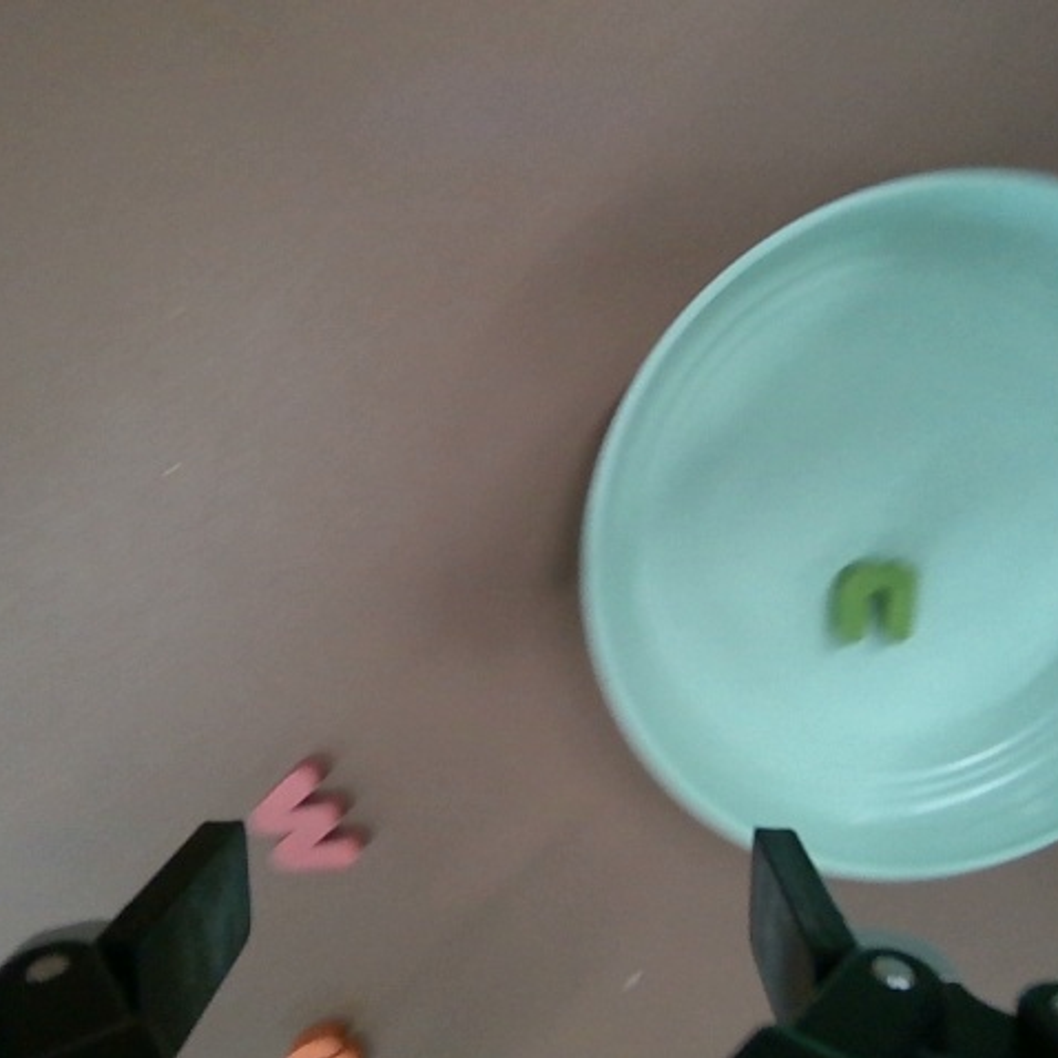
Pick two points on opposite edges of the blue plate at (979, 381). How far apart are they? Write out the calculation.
True span ≈ 20.1 cm
Edges: (924, 175), (924, 875)
Apparent span = 875 - 175 = 700 px
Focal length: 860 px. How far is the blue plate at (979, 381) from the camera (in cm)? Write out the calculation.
Distance from the camera = focal length · true span / apparent span = 860 · 20.1 / 700 = 24.7 cm
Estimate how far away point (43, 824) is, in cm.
26.6
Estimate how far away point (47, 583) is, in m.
0.249
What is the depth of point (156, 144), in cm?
22.3
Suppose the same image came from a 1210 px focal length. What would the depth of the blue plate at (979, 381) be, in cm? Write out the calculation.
Distance from the camera = focal length · true span / apparent span = 1210 · 20.1 / 700 = 34.7 cm
